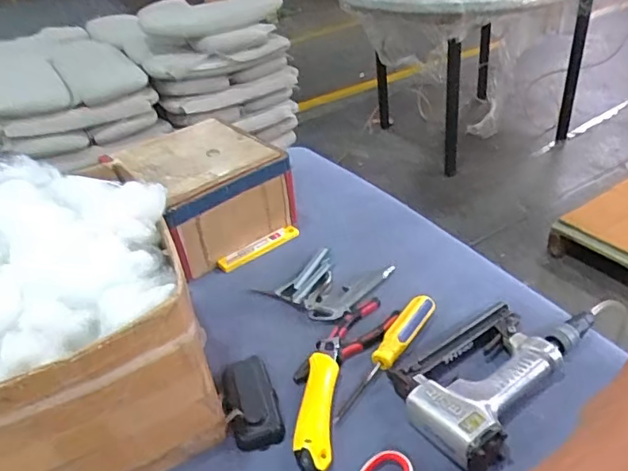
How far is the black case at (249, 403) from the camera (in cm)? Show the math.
Opposite edges: (237, 361), (265, 449)
Actual size ≈ 9.9 cm
Size in pixels = √((265 − 237)² + (449 − 361)²) = 92 px
Focal length ≈ 540 px
Distance from the camera = focal length × actual size ÷ size in pixels = 540 × 9.9 ÷ 92 = 58.1 cm
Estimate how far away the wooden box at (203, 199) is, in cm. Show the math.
Opposite edges: (78, 172), (296, 223)
Actual size ≈ 34.9 cm
Size in pixels = √((296 − 78)² + (223 − 172)²) = 224 px
Distance from the camera = focal length × actual size ÷ size in pixels = 540 × 34.9 ÷ 224 = 84.1 cm
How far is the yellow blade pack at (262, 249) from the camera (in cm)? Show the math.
Opposite edges: (218, 268), (297, 228)
Actual size ≈ 13.4 cm
Size in pixels = √((297 − 218)² + (268 − 228)²) = 89 px
Distance from the camera = focal length × actual size ÷ size in pixels = 540 × 13.4 ÷ 89 = 81.3 cm
